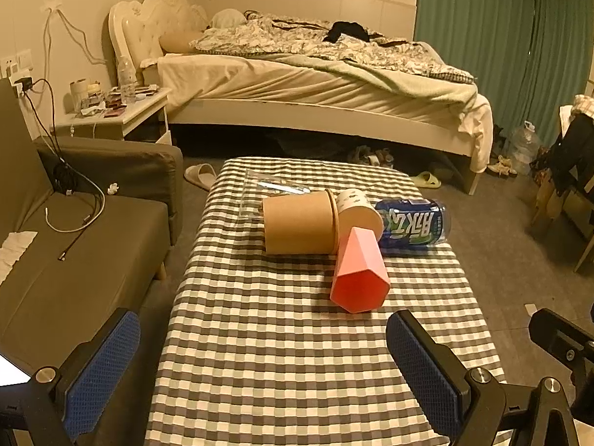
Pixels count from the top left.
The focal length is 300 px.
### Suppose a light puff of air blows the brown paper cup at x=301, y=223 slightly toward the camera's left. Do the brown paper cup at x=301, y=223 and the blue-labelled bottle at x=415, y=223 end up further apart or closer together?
Further apart

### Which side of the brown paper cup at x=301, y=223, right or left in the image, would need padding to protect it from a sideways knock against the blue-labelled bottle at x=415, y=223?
Right

